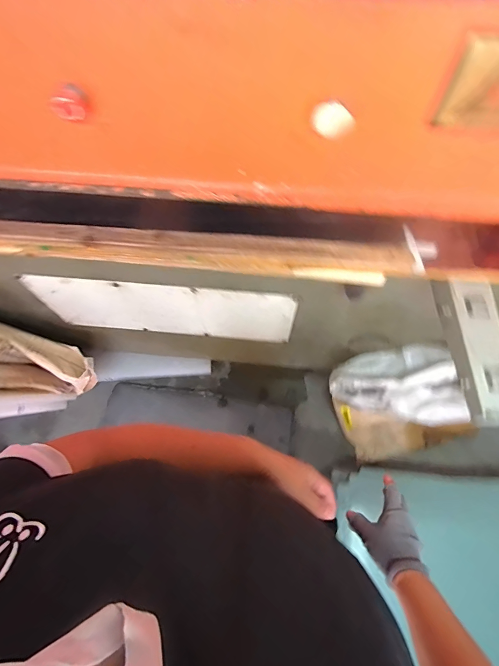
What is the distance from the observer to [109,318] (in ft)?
3.57

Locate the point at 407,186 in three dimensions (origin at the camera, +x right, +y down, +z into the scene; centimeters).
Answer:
(23.9, -22.1, 53.9)

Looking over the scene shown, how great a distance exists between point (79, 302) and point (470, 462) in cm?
160.4

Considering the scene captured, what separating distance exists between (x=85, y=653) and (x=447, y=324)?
2.054ft

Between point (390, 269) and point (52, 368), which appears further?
point (52, 368)

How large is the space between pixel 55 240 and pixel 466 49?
0.62 m

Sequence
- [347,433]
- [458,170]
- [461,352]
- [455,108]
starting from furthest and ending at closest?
1. [347,433]
2. [461,352]
3. [458,170]
4. [455,108]

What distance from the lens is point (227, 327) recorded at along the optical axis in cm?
108.0

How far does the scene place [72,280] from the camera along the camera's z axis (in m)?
0.92

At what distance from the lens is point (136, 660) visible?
0.17 metres

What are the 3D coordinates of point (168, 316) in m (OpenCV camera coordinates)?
(-0.236, -0.049, 1.043)

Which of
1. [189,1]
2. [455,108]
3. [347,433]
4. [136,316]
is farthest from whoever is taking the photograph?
[347,433]

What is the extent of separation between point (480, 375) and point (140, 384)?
48.54 inches

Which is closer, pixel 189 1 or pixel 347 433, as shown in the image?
pixel 189 1

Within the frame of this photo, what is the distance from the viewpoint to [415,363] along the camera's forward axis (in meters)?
1.09

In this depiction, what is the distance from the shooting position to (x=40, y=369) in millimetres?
1243

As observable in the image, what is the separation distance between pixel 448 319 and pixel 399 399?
52.3 cm

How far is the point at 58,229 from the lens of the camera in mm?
632

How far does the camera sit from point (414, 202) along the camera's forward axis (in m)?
0.56

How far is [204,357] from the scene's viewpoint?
144.1 centimetres

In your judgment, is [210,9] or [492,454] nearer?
[210,9]

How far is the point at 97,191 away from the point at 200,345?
86.9 centimetres

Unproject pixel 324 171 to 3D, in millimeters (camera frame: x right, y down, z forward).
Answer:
(115, -246, 545)
